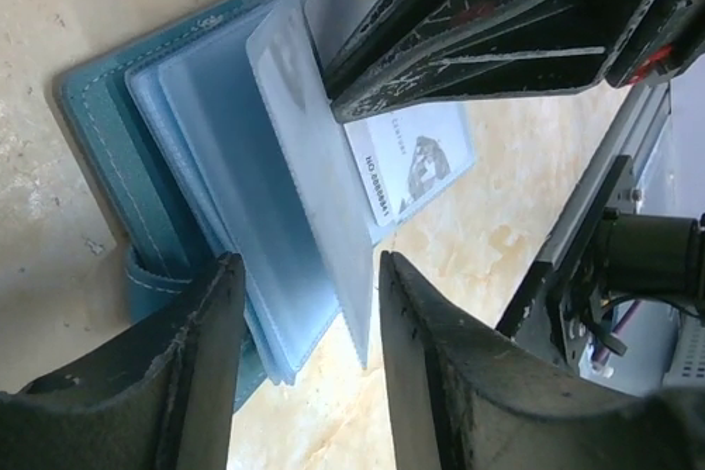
Would the tool's pointing direction hit within 4 cm of the white credit card at 410,144? no
Determine the axial distance between the fingertips and the white credit card at 410,144. Round it. 8 cm
